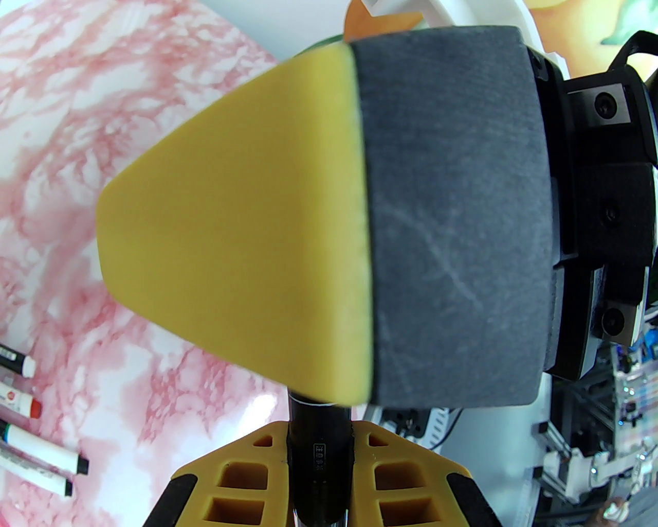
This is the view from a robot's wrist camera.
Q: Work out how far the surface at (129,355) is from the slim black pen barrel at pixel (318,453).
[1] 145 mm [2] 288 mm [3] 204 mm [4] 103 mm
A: 3
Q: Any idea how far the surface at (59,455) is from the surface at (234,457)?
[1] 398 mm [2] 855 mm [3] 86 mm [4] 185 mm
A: 4
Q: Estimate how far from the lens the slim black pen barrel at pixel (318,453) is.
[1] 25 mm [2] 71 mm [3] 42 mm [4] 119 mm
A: 2
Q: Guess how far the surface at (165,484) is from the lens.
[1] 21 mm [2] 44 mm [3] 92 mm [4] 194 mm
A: 4
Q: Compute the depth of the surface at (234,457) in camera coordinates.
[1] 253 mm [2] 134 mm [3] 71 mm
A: 3
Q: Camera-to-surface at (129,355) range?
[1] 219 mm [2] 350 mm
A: 1
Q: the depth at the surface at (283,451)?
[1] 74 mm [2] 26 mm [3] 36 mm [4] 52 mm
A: 1
